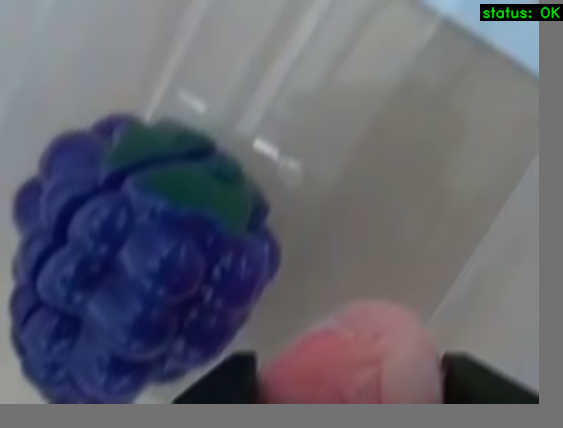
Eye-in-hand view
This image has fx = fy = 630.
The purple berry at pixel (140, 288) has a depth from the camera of 0.11 metres.
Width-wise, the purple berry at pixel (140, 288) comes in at 0.05 metres.
